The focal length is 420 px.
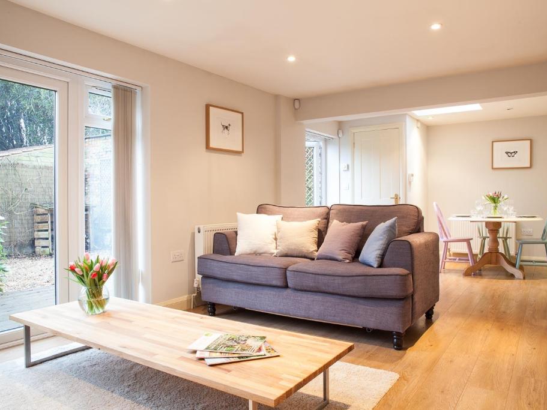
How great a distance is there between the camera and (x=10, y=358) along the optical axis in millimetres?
2658

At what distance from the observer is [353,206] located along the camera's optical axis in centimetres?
378

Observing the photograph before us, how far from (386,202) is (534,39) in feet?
11.2

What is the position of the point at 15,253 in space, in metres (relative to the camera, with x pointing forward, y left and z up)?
(2.94, 1.82, -0.34)

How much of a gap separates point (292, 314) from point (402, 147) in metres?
3.97

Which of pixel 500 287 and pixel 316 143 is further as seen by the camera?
pixel 316 143

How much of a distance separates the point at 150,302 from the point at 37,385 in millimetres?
1449

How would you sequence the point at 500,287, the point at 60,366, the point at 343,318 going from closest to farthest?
the point at 60,366 < the point at 343,318 < the point at 500,287

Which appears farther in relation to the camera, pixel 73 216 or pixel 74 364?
pixel 73 216

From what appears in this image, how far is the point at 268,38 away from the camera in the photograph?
3420mm

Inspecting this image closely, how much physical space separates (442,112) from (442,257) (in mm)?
2173

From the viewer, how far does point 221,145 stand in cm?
439

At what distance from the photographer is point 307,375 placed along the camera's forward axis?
1577 millimetres

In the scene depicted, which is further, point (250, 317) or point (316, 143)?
point (316, 143)

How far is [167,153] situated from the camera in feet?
12.5

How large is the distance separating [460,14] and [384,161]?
3.65m

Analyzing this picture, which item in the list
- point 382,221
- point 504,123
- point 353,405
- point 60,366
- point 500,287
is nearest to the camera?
point 353,405

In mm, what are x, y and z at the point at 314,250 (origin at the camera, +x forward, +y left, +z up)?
(3623, -361, -398)

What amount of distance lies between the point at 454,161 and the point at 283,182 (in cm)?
363

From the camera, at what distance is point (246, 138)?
480 centimetres

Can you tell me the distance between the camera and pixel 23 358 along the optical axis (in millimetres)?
2650

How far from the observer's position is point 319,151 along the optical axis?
6925mm

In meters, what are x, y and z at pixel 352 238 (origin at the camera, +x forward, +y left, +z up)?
(3.42, -0.65, -0.27)
